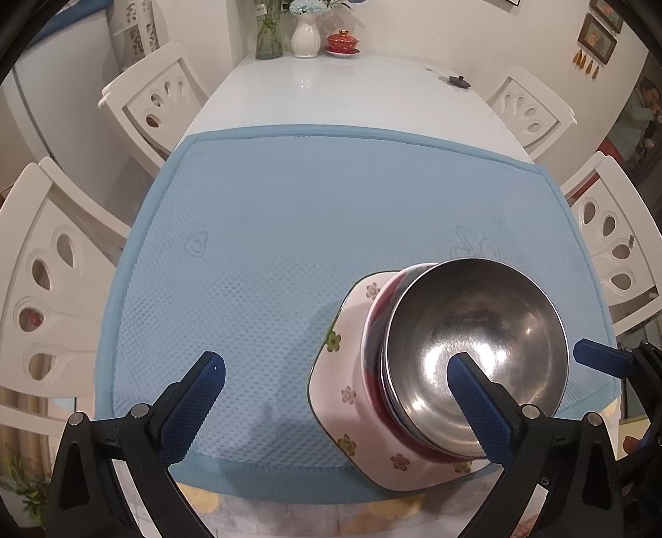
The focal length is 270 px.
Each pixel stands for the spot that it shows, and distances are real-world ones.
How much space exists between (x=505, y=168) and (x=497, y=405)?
0.43m

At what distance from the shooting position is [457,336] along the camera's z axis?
0.16 m

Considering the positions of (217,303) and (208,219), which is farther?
(208,219)

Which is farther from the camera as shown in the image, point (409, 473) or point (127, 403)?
point (127, 403)

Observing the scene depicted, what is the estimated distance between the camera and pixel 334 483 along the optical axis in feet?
0.51

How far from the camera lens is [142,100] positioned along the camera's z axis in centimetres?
32.1

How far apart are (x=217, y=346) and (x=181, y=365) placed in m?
0.04

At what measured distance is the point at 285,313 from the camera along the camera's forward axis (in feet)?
0.73

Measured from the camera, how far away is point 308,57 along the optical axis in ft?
1.88

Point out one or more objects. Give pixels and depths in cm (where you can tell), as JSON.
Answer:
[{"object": "vases", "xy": [304, 37]}, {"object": "steel bowl", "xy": [475, 339], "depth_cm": 15.7}]

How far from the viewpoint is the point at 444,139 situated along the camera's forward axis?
15.50 inches

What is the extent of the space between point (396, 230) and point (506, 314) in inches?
6.21

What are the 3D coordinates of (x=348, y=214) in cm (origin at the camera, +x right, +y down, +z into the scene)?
(1.8, -5.9, 28.5)

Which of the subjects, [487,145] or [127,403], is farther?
[487,145]

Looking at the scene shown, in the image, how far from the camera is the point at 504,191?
33.0 centimetres

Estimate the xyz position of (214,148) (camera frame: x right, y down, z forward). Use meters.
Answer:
(-0.170, -0.177, 0.335)

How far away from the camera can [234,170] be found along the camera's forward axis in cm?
30.8

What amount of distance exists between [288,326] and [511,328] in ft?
0.57
